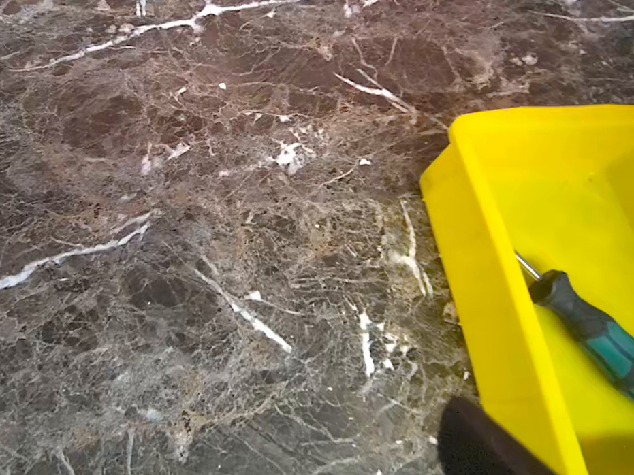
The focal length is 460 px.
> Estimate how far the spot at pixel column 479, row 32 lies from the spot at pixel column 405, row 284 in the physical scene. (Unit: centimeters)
26.1
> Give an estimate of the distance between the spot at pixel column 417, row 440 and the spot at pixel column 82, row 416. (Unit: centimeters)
21.4
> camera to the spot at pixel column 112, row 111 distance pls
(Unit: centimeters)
34.8
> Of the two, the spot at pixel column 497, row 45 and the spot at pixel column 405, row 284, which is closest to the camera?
spot at pixel column 405, row 284
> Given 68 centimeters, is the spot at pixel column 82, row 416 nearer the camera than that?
yes
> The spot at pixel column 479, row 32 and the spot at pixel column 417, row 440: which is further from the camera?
spot at pixel column 479, row 32
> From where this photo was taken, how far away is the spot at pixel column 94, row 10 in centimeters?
37.4
